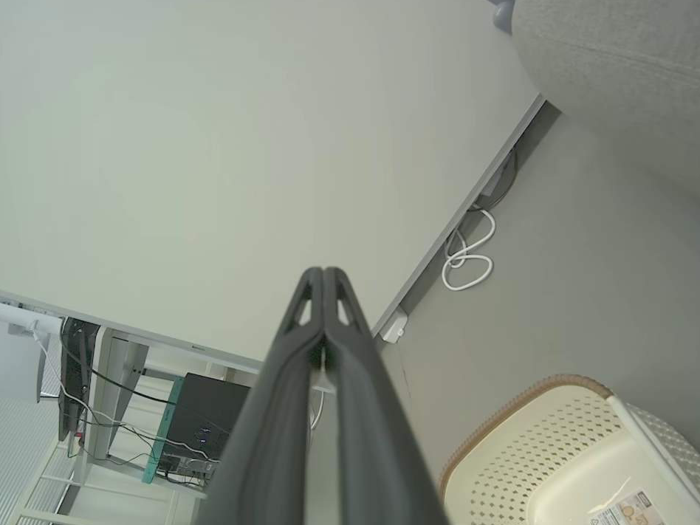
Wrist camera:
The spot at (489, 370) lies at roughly 68.0 cm from the camera.
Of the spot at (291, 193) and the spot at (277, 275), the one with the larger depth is the spot at (277, 275).
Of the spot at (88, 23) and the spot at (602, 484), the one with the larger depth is the spot at (88, 23).
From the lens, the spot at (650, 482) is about 40.0 cm away.
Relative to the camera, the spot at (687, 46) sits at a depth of 18.5 cm.
